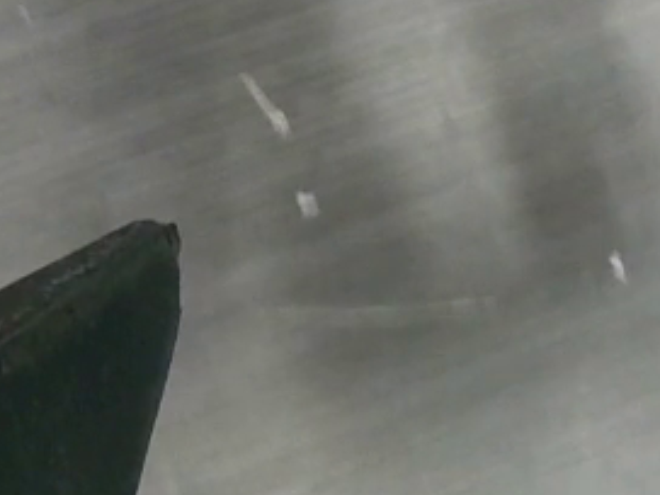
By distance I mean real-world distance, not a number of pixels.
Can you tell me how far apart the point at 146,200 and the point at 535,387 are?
0.07 meters

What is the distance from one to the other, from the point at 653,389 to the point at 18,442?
11.8 centimetres

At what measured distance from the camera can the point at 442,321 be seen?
185 millimetres

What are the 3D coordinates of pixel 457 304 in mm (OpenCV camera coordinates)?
(23, 10, 184)

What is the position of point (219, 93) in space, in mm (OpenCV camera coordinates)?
(-18, -26, 178)

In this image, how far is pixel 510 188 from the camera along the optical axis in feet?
0.59

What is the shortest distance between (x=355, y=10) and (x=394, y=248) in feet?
0.14

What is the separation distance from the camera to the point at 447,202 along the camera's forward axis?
0.594 ft

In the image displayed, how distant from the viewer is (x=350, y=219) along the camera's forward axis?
182 mm

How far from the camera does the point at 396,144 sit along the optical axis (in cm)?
17.9

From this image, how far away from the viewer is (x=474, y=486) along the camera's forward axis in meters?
0.19

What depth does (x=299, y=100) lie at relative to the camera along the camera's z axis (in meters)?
0.18

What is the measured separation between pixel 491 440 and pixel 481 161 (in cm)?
5.0

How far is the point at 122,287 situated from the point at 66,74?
0.06 meters

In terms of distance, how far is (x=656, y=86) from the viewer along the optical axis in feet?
0.58

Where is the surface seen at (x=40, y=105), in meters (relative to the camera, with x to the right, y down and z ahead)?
(-0.046, -0.024, 0.179)

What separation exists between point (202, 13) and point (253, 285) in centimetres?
4.6

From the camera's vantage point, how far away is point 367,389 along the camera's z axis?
0.614 feet
